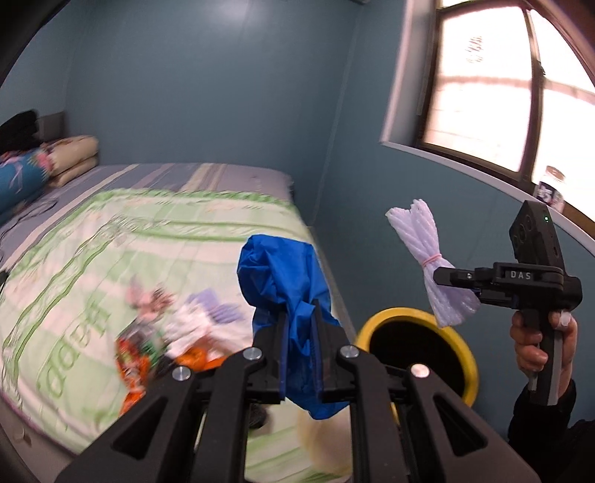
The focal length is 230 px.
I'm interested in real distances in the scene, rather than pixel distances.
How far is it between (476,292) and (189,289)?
0.49m

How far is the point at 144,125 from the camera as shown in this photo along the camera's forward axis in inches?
51.93

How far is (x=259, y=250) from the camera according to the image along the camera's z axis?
0.11 meters

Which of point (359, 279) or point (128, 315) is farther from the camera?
point (359, 279)

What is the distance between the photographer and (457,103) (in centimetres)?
61.6

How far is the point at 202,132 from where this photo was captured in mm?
1461

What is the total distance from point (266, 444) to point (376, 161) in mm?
1107

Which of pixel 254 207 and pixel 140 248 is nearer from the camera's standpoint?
pixel 140 248

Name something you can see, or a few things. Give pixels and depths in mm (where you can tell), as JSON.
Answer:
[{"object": "window", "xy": [502, 86]}, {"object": "yellow-rimmed bin", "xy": [463, 356], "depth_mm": 343}, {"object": "crumpled blue plastic bag", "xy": [286, 282], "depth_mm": 106}]

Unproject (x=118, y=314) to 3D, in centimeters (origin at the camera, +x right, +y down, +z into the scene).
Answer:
(-33.7, 11.6, 31.9)

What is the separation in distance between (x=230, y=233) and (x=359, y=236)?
71.6 centimetres

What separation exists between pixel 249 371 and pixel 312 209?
75.41 inches

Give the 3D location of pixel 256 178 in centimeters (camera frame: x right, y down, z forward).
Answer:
(-25.5, -45.6, 134.1)

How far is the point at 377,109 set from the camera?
38.01 inches

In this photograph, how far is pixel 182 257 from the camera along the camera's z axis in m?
0.51

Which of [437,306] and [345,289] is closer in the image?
[437,306]

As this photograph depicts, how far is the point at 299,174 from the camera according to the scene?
69.08 inches

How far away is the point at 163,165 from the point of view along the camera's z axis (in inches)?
57.14
